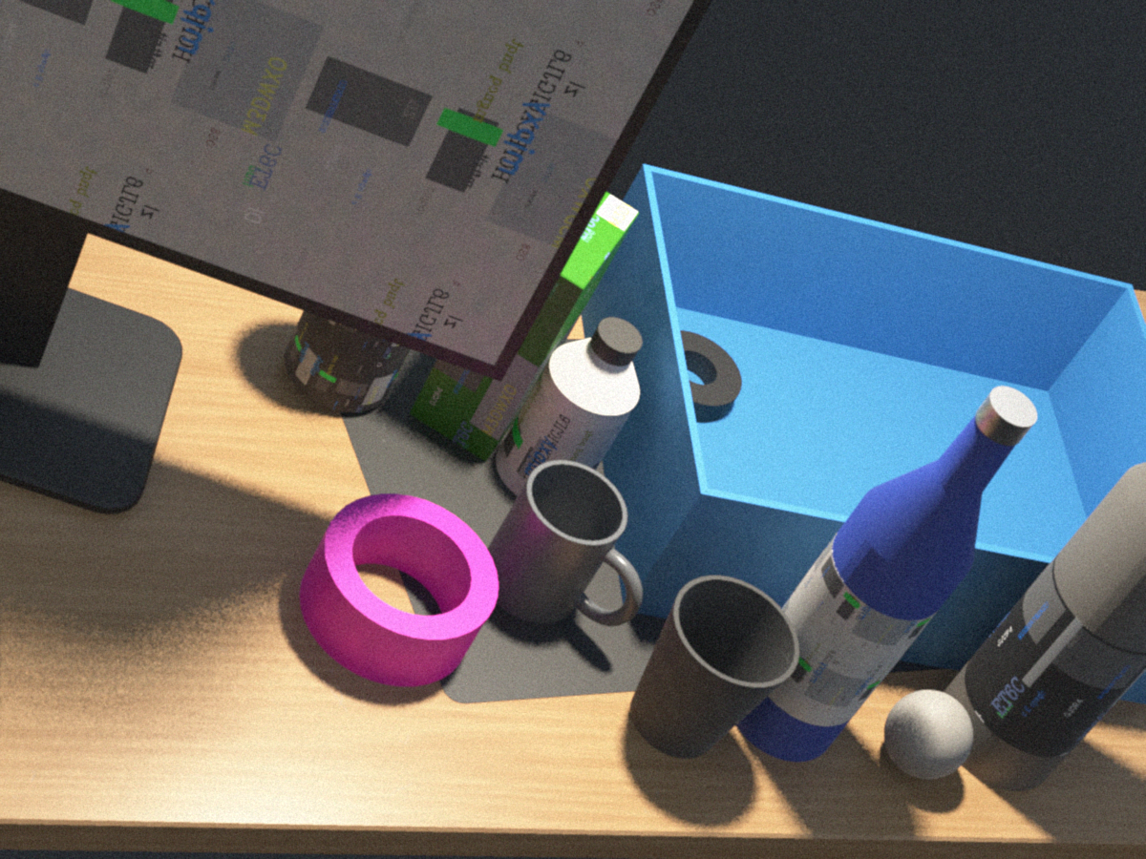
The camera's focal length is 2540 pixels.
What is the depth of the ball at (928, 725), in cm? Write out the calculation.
Real span ≈ 5.6 cm
Edges: (928, 690), (928, 779)
Span in the image = 779 − 690 = 89 px
Depth = focal length × real span / span in the image = 2540 × 5.6 / 89 = 159.8 cm
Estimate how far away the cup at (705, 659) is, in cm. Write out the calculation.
Real span ≈ 11.5 cm
Edges: (634, 725), (771, 599)
Span in the image = √((771 − 634)² + (725 − 599)²) = 186 px
Depth = focal length × real span / span in the image = 2540 × 11.5 / 186 = 157.0 cm
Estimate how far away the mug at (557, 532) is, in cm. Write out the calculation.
Real span ≈ 9.7 cm
Edges: (546, 462), (571, 611)
Span in the image = √((571 − 546)² + (611 − 462)²) = 151 px
Depth = focal length × real span / span in the image = 2540 × 9.7 / 151 = 163.2 cm
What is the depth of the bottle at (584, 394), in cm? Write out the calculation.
Real span ≈ 10.8 cm
Edges: (543, 463), (627, 323)
Span in the image = √((627 − 543)² + (463 − 323)²) = 163 px
Depth = focal length × real span / span in the image = 2540 × 10.8 / 163 = 168.3 cm
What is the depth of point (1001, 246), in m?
3.547
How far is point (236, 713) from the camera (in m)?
1.455
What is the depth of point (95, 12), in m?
1.357
